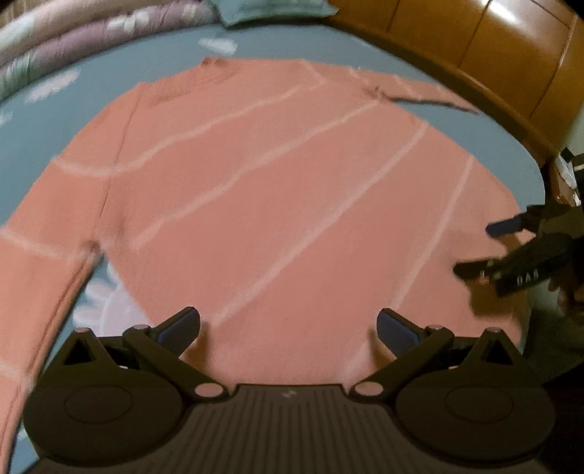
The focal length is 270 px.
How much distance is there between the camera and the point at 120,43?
465mm

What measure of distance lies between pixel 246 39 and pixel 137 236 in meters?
0.595

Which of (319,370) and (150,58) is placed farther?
(150,58)

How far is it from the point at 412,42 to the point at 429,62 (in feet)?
0.283

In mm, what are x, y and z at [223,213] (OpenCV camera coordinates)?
(-53, -27, 213)

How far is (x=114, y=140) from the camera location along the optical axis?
0.246 m

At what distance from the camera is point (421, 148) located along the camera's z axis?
1.066 ft

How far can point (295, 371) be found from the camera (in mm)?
156

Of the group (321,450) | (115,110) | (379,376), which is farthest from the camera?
(115,110)

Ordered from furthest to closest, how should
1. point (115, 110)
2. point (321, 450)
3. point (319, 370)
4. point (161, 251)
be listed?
point (115, 110), point (161, 251), point (319, 370), point (321, 450)

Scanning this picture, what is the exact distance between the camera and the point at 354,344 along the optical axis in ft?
0.558

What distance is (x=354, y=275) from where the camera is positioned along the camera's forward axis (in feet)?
0.656

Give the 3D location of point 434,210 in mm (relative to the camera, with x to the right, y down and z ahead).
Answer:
(154, -38, 259)

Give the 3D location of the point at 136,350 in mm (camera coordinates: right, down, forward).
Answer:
(-51, 35, 76)

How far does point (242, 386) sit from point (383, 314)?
0.093m

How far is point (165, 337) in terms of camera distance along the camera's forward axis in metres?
0.101

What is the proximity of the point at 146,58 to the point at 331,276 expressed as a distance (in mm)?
575

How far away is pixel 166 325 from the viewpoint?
0.106 m

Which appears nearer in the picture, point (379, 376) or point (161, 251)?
point (379, 376)

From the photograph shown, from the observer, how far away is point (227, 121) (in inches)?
11.20

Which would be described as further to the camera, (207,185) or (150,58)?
(150,58)

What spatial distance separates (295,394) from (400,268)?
17.6 centimetres

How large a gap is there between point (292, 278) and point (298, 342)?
4.7 cm
